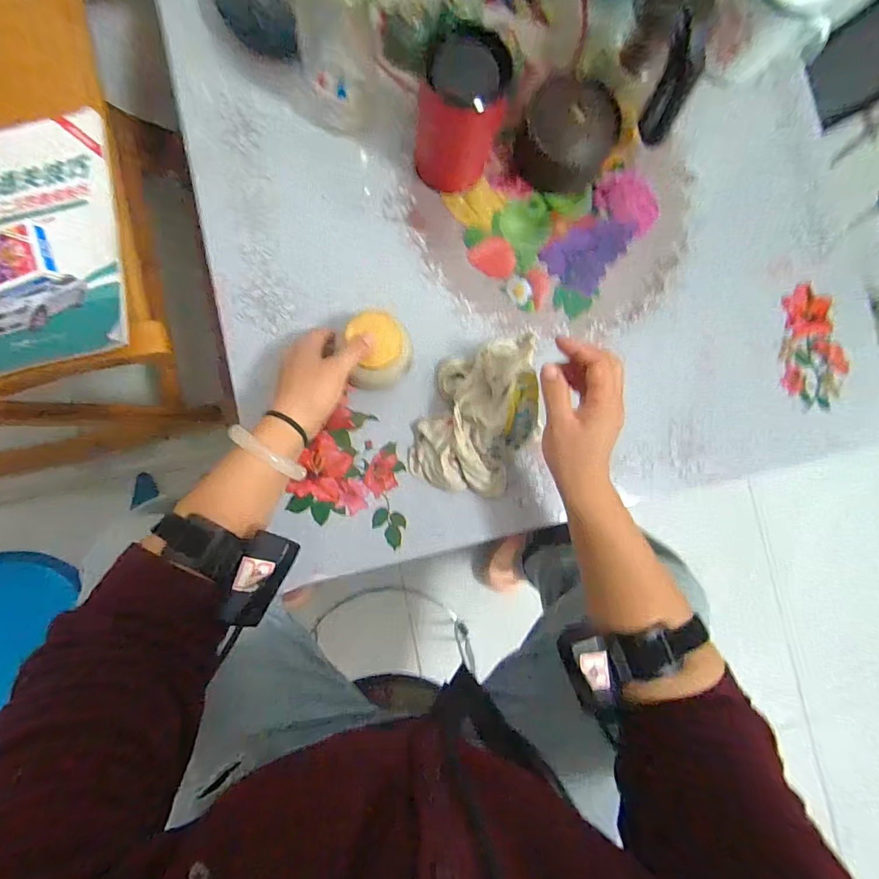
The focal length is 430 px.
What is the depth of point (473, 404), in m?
0.420
